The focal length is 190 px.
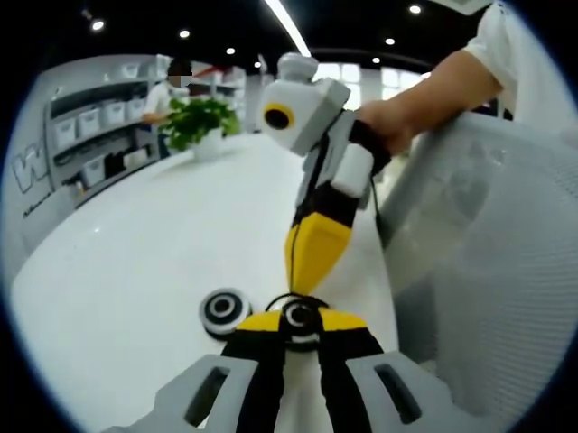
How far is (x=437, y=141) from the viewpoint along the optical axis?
0.180 m

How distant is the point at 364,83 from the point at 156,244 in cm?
522.3

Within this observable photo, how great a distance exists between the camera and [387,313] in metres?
0.134

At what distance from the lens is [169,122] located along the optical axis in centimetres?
61.4

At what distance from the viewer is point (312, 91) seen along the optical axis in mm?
119

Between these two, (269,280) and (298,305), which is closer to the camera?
(298,305)

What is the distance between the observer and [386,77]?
336.9 centimetres

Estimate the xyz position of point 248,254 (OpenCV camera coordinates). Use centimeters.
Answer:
(-5.3, 3.6, 20.9)

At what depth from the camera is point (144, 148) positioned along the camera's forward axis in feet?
5.993

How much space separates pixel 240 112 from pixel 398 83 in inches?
157.02

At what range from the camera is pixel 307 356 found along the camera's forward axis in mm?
110

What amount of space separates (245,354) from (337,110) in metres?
0.163

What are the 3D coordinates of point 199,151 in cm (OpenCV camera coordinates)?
(-41.0, -30.3, 70.1)

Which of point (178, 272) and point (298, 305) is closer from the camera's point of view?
point (298, 305)

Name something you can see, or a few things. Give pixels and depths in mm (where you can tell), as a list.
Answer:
- rubber ring (291, 298)
- metal wheel (300, 317): 122 mm

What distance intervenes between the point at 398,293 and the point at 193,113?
2.698 ft

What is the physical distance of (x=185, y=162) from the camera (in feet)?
2.577

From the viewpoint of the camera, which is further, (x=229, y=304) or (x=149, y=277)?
(x=149, y=277)
